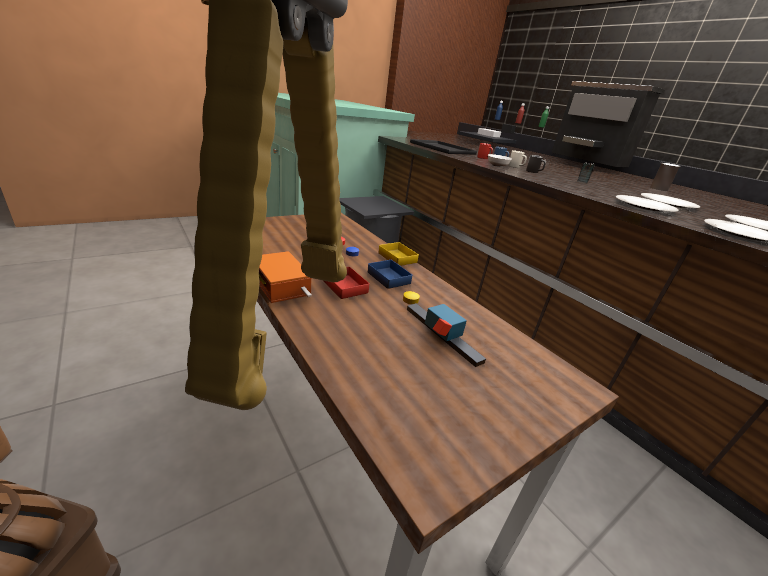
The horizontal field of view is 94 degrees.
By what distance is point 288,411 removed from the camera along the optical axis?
1.706m

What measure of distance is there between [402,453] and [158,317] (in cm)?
211.7

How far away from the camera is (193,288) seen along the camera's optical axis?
7.03 inches

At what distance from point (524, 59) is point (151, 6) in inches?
156.77

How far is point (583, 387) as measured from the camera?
0.856 meters

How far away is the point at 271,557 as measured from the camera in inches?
46.44

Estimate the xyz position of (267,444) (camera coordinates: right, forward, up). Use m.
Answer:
(-0.498, 1.539, -0.669)

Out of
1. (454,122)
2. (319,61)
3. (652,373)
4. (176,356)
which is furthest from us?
(454,122)

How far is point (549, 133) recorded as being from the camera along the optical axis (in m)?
4.376

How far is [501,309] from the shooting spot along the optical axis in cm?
240.3

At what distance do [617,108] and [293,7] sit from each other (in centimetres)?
317.2

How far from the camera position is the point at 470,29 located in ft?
14.406

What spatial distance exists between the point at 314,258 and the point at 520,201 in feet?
6.813

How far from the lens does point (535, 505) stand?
1017mm

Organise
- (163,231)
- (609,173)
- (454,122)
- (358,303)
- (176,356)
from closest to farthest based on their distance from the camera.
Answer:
(358,303), (176,356), (609,173), (163,231), (454,122)

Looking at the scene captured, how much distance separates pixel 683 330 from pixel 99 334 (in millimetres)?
2943

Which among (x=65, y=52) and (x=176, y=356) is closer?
(x=176, y=356)

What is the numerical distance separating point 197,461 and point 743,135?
4.537 m

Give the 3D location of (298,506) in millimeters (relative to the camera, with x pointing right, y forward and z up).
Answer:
(-316, 1331, -808)

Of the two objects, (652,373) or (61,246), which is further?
(61,246)

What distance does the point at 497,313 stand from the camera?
243.7 cm

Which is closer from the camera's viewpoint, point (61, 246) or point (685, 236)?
point (685, 236)

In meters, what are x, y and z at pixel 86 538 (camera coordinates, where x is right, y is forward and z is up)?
(-0.747, 0.904, -0.629)
